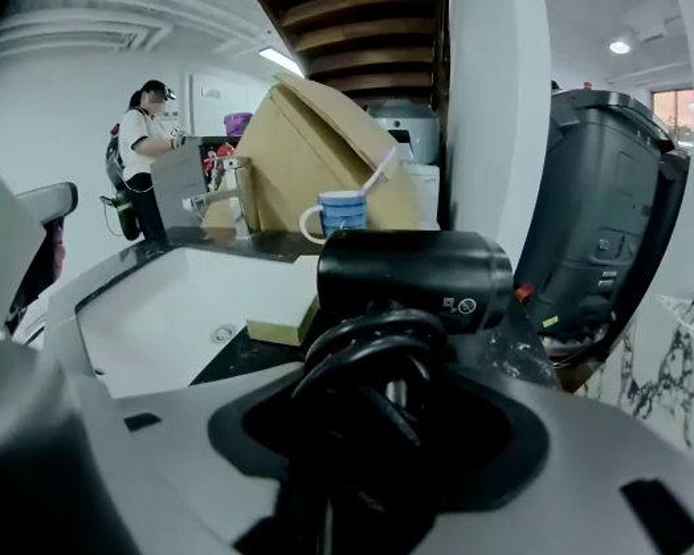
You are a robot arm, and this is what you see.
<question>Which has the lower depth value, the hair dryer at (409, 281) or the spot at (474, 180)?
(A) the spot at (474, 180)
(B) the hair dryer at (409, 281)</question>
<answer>B</answer>
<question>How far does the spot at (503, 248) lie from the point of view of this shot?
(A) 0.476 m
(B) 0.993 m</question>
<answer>A</answer>
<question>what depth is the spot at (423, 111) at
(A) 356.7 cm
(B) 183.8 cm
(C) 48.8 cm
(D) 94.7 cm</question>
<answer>D</answer>
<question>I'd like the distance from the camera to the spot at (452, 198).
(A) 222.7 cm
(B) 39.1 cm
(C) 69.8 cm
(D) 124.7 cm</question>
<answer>D</answer>
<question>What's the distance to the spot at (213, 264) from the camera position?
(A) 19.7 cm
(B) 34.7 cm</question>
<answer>B</answer>
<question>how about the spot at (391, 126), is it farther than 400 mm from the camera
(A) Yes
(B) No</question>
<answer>A</answer>
